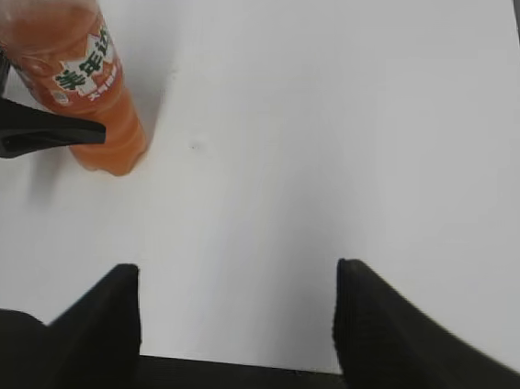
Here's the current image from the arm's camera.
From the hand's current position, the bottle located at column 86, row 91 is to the left.
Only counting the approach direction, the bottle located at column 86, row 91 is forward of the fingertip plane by 206 millimetres.
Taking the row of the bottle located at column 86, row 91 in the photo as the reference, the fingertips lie below it.
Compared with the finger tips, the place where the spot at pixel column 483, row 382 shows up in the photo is lower.
